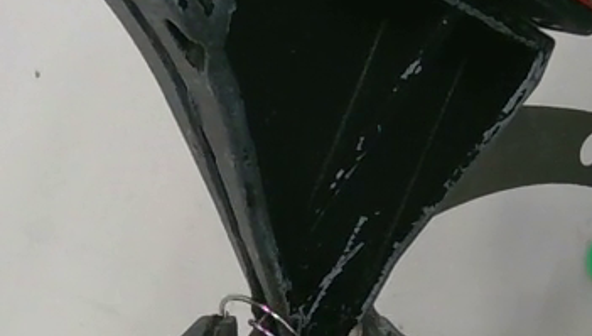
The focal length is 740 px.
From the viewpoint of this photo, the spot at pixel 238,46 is 4.5 in away.
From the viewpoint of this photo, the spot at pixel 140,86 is 18.5 in away.
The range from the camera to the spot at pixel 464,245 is 12.8 in.
